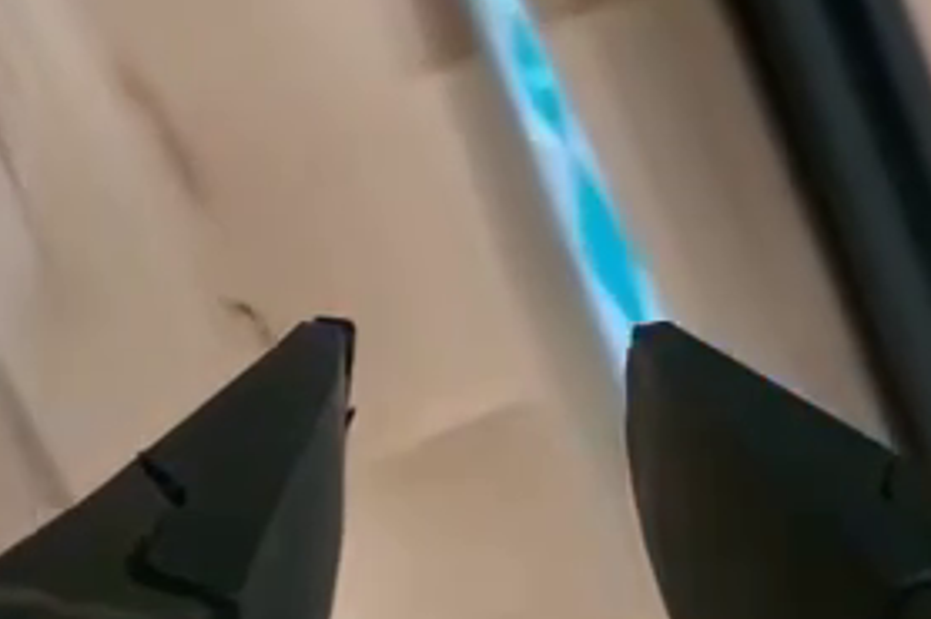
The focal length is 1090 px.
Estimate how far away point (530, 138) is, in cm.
18.1
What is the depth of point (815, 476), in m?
0.071
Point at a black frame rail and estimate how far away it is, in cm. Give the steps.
Position in the image: (812, 102)
Edges: (763, 96), (913, 37)
Apparent size = sqrt((913 - 763)^2 + (96 - 37)^2) = 161 px
Actual size ≈ 2.4 cm
Distance from the camera = focal length * actual size / apparent size = 1090 * 2.4 / 161 = 16.2 cm
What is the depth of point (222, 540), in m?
0.065
